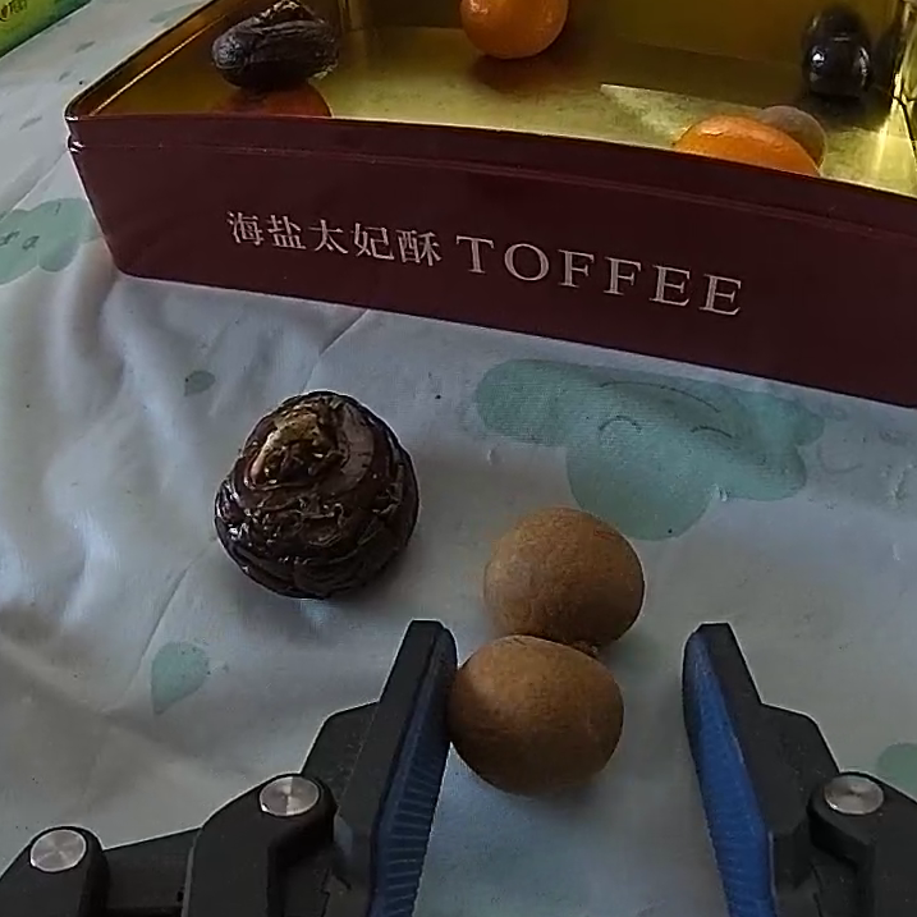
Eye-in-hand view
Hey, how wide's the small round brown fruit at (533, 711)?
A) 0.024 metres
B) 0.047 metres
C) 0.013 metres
A
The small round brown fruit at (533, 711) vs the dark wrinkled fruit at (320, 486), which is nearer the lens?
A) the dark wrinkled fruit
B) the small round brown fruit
B
